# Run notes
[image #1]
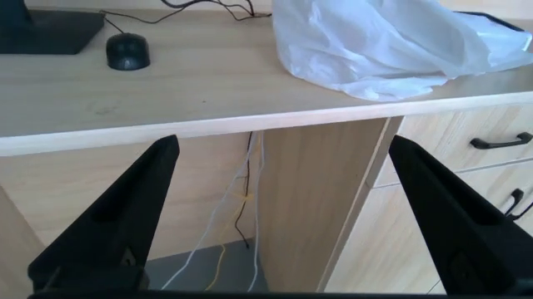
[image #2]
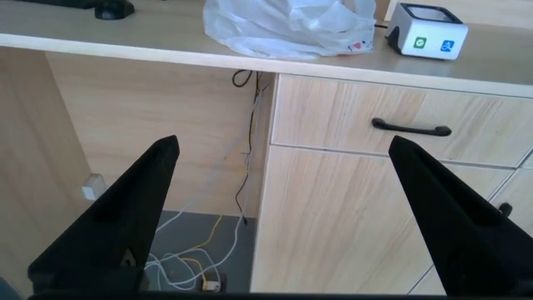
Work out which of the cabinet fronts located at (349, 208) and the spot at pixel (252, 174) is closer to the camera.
The cabinet fronts located at (349, 208).

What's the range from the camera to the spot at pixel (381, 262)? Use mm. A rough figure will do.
692mm.

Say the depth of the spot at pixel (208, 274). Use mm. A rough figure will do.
1065mm.

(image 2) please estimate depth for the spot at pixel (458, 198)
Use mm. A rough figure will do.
92mm.

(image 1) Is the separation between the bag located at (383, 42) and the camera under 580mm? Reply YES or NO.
YES.

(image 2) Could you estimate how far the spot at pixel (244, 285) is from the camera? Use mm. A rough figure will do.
1052mm.

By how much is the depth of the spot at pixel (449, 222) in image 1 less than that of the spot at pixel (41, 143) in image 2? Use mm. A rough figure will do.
791mm.

